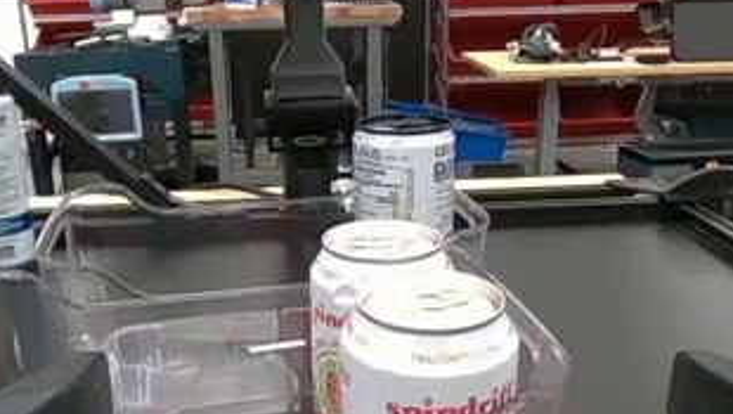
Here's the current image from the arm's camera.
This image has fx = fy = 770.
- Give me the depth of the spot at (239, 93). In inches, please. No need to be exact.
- 95 in
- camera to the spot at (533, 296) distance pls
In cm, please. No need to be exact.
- 61 cm
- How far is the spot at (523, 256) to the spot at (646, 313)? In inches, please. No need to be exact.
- 5 in
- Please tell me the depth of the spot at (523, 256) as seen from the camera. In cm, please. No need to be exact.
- 69 cm
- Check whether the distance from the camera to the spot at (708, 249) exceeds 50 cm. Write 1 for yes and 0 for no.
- 1
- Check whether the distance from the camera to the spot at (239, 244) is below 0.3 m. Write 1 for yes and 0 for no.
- 0
